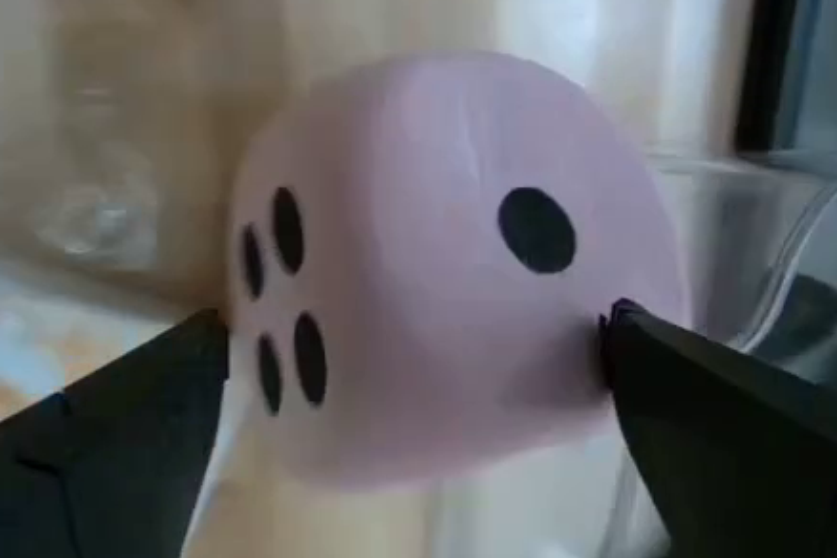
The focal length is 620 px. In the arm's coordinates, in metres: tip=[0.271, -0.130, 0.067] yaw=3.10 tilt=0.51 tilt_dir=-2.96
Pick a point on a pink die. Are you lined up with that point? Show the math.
Pink die: pixel (448, 260)
Where the gripper would land: (426, 340)
Offset right in the picture ~ -0.003 m
Offset up in the picture ~ 0.018 m
Picture right, in the arm's axes = (cos(yaw), sin(yaw)) = (cos(3.10), sin(3.10)) = (-0.999, 0.042)
Picture up, in the arm's axes = (-sin(yaw), cos(yaw)) = (-0.042, -0.999)
Move = offset right * picture right + offset up * picture up = -0.003 * (-0.999, 0.042) + 0.018 * (-0.042, -0.999) = (0.002, -0.018) m
Target = tip + move = (0.271, -0.130) + (0.002, -0.018) = (0.273, -0.148) m
Length of the move = sqrt(0.002**2 + (-0.018)**2) = 0.018 m
Lined up (within 0.02 m)? 0.018 < 0.02, so yes
